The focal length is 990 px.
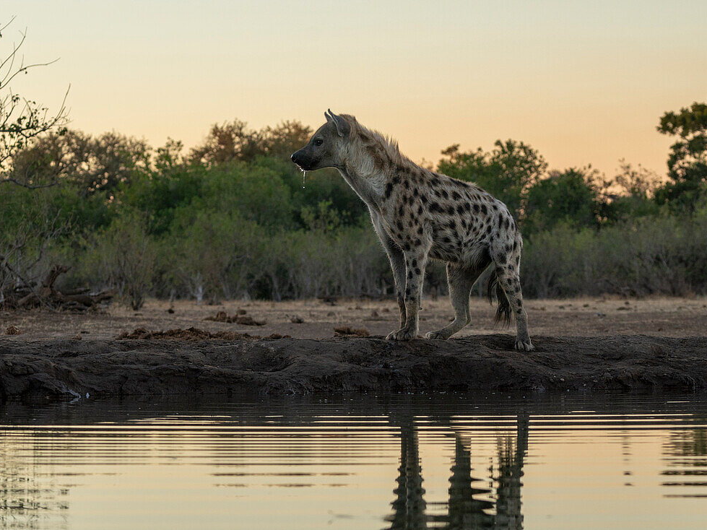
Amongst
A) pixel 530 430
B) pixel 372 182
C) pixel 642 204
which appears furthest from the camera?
pixel 642 204

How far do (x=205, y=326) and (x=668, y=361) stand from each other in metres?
10.4

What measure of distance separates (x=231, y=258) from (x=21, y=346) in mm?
25016

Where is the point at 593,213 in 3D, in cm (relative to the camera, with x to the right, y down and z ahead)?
(1282, -275, 5314)

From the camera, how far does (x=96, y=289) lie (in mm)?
30013

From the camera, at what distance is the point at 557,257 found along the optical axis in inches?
1561

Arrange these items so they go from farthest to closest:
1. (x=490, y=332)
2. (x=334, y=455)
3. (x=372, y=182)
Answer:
(x=490, y=332), (x=372, y=182), (x=334, y=455)

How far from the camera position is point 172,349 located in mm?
10512

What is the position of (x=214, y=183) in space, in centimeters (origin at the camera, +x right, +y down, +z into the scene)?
(-670, -394, 4771)

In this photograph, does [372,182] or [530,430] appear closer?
[530,430]

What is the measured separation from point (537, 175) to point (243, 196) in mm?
17162

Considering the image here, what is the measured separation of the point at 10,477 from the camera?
5.21 m

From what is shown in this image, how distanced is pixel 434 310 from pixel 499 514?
23031 millimetres

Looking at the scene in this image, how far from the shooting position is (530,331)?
18.6 m

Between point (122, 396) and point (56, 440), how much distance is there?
2883 millimetres

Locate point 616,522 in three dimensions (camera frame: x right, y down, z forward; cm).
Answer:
(108, 105, 409)

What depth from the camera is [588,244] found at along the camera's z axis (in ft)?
128

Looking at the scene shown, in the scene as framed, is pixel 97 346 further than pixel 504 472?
Yes

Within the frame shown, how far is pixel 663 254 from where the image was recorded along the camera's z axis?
36465mm

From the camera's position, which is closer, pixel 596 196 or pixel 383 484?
pixel 383 484

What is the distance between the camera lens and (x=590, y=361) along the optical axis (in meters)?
10.8

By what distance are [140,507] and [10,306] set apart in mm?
16990

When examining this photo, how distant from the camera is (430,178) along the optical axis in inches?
411
